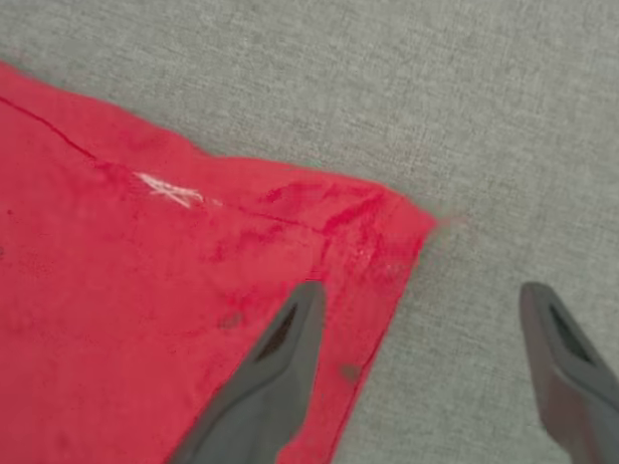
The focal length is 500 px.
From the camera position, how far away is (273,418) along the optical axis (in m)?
0.080

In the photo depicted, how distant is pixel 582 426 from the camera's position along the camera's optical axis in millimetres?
67

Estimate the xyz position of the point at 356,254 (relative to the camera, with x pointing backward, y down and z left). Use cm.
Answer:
(-15.7, 0.7, -1.5)

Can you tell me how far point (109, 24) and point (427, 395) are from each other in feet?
0.522

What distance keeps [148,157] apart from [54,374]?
0.072 m

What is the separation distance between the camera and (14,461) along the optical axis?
6.40 inches

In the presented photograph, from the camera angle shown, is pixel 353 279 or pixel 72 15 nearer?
pixel 353 279

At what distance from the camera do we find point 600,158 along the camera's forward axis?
6.25 inches

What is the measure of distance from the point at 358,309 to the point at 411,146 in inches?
2.26

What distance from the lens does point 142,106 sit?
17.2 cm

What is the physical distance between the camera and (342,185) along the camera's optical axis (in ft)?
0.523

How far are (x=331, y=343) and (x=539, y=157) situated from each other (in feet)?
0.313

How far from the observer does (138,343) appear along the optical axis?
0.527ft

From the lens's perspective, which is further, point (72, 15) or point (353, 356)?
point (72, 15)

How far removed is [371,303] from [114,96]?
4.13 inches

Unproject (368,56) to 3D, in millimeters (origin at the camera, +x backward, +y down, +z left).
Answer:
(-170, -60, -20)

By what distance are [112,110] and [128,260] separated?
0.155 ft

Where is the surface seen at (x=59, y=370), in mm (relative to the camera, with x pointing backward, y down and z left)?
(-162, 42, 75)

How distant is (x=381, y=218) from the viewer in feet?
0.516

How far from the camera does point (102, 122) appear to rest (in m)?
0.170
